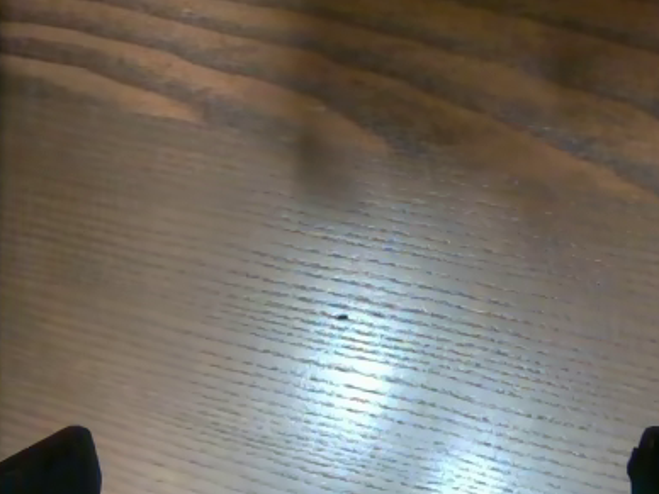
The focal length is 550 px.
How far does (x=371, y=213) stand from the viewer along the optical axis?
6.80 inches

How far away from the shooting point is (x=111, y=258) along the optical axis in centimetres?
19.3

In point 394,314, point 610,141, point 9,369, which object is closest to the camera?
point 610,141

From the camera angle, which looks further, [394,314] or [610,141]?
[394,314]

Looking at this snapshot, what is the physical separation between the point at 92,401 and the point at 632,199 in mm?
197

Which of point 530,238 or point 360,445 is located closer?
point 530,238

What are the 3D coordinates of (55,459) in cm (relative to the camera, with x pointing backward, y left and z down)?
(-8.7, 4.3, 3.3)

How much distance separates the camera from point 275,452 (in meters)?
0.196

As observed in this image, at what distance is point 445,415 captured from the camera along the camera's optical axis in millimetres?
181

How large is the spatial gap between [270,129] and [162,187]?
0.136 feet

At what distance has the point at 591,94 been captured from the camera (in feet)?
0.505

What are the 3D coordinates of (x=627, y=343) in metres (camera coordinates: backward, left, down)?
(-0.166, -0.093, 0.030)

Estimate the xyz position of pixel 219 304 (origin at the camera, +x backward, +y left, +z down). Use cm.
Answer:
(-18.9, 3.7, 2.0)

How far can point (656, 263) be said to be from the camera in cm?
15.9

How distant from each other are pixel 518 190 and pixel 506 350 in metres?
0.051

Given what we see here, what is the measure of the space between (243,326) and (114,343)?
4.9cm

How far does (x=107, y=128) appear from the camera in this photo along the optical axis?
183 millimetres

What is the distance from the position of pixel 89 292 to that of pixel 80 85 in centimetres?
7.0

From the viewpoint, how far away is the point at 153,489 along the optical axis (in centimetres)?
21.0

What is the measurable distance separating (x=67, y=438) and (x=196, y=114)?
112 mm

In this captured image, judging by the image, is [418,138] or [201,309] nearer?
[418,138]

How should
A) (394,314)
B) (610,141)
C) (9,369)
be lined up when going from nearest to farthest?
(610,141) < (394,314) < (9,369)

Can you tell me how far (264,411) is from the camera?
0.636 feet
